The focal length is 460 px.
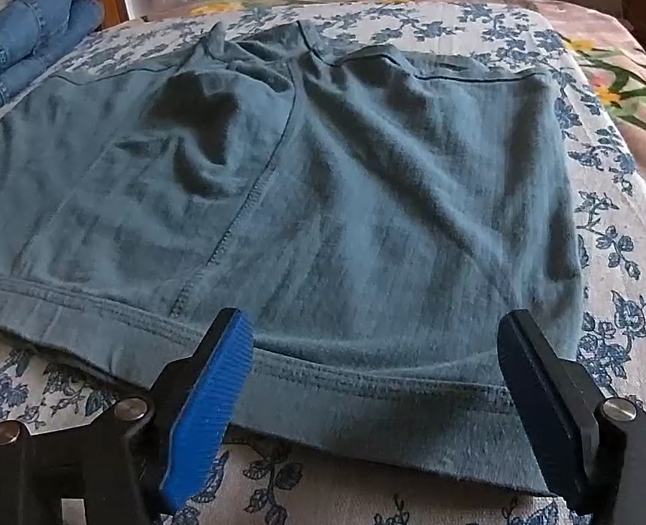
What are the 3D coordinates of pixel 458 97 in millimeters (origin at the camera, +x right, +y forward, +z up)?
(49, 160, 60)

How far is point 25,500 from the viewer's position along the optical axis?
0.051 m

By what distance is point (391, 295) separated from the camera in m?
0.101

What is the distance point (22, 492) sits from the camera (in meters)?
0.052

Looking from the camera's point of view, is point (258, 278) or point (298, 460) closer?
point (298, 460)

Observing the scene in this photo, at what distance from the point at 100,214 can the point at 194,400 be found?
78 millimetres

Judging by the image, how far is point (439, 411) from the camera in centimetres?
8.0

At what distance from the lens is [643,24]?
1.457 metres

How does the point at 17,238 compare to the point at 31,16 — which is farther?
the point at 31,16

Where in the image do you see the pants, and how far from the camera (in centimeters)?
(319, 201), 12.5 centimeters

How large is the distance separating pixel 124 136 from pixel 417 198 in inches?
4.24

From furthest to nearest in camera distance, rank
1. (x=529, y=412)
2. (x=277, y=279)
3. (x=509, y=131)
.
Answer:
(x=509, y=131) > (x=277, y=279) > (x=529, y=412)

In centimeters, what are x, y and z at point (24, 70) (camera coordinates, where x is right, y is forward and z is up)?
(-18.4, 22.7, 10.7)

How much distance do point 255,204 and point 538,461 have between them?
0.303 feet

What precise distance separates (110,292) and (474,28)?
22.0 centimetres

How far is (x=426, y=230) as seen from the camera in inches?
4.53

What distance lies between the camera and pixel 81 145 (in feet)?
0.517

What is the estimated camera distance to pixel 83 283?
108 millimetres
